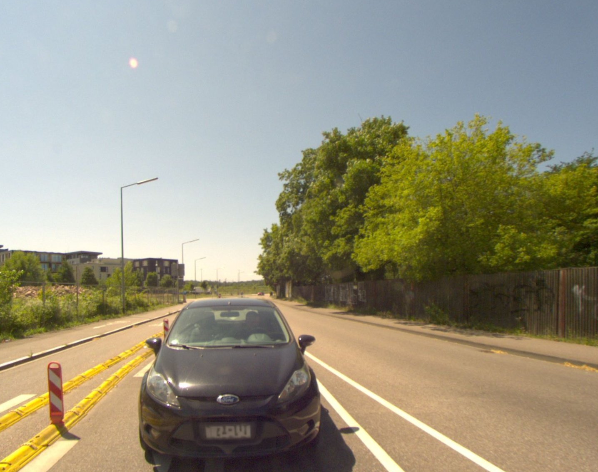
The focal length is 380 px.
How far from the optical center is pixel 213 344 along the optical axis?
196 inches

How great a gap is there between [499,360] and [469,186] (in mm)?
8562

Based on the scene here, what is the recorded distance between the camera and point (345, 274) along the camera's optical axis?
30.4 meters

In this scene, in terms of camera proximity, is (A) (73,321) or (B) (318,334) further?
(A) (73,321)

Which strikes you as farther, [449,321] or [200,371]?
[449,321]

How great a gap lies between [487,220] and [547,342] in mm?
5786

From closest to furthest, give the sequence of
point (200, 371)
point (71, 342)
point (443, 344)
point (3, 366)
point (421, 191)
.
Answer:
1. point (200, 371)
2. point (3, 366)
3. point (71, 342)
4. point (443, 344)
5. point (421, 191)

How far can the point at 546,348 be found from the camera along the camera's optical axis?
36.3 ft

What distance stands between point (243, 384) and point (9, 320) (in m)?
12.6

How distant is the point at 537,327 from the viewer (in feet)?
41.9

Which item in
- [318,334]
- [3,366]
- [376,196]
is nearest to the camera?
[3,366]

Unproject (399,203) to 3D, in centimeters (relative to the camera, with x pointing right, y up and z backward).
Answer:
(393, 119, -1688)

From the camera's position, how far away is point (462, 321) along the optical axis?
52.4 ft

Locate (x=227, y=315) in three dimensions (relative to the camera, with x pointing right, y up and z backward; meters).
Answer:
(-0.90, -0.97, -4.52)

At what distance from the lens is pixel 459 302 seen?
644 inches

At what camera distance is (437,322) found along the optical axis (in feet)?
54.8

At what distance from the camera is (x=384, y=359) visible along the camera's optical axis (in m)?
9.29

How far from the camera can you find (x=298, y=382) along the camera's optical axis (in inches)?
130

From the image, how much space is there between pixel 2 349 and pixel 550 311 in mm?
16277

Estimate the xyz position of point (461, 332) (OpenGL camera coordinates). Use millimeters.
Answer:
(5747, -3589, -14520)

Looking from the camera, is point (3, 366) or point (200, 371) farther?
point (3, 366)

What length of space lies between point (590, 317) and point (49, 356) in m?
14.4

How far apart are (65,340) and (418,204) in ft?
46.1
